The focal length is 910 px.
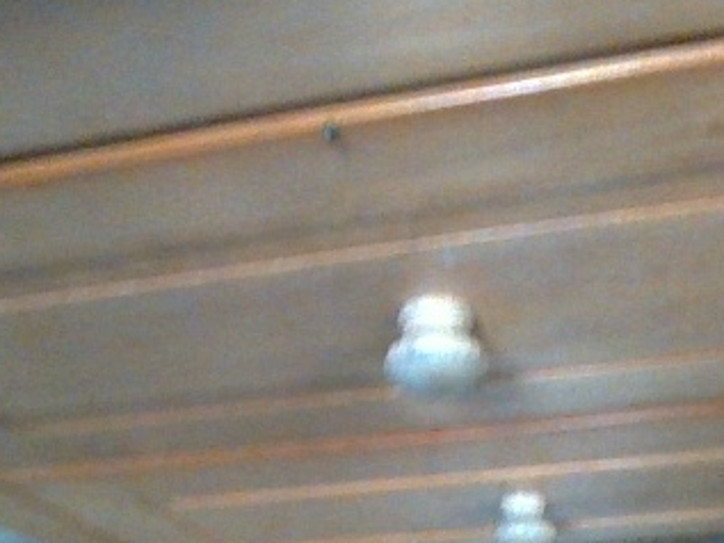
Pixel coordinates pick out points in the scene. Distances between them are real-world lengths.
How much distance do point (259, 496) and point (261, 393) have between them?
95 millimetres

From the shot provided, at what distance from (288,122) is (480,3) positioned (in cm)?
4.3

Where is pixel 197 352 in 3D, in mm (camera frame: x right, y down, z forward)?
(-43, 22, 246)

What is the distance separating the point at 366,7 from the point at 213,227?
0.069 meters

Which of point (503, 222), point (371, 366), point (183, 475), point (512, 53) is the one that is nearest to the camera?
point (512, 53)

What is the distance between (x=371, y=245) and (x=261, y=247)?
0.024 m

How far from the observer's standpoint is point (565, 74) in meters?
0.157

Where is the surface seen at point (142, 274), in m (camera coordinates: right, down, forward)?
(-0.050, 0.001, 0.214)

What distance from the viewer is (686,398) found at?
0.261 metres

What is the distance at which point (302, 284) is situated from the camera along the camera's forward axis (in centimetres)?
21.6

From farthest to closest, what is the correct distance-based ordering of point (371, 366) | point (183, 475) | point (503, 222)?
point (183, 475)
point (371, 366)
point (503, 222)

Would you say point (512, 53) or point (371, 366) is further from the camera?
point (371, 366)

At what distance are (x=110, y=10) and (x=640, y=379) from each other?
0.171m

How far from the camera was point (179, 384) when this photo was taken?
0.863 ft

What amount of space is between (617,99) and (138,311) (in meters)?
0.127

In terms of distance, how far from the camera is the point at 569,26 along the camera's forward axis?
0.147 metres

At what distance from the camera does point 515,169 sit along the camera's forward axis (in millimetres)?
178

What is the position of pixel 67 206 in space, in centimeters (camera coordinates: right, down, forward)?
(-6.0, -1.3, 19.4)

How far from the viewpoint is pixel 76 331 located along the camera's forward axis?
0.782ft

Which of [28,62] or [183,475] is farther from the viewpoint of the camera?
[183,475]

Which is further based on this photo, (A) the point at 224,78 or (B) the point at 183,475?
(B) the point at 183,475

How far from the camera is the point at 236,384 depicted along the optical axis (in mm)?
262

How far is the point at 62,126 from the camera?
169 mm
